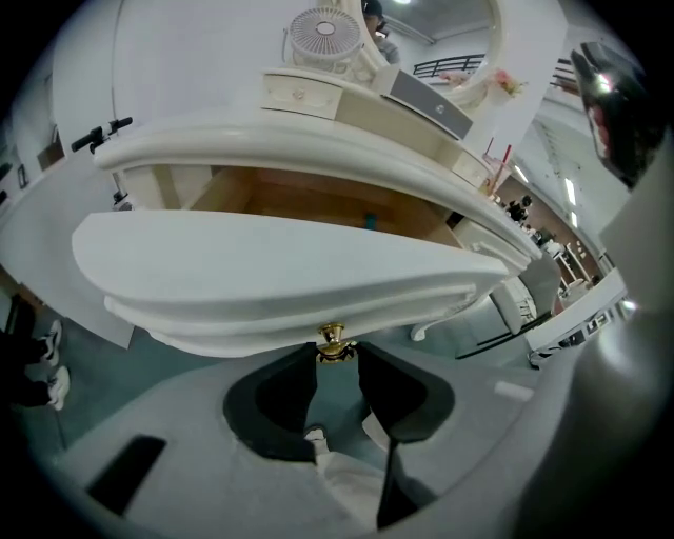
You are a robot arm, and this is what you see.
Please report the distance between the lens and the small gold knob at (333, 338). approximately 10.4 cm
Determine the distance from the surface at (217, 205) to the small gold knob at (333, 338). approximately 18.6 cm
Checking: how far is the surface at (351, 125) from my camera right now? approximately 32.4 cm
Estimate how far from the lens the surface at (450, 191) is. approximately 15.2 cm
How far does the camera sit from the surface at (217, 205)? approximately 15.0 cm
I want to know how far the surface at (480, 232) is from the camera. approximately 20.9 cm
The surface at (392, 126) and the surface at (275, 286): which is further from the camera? the surface at (392, 126)
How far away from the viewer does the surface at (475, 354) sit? approximately 76.7 cm
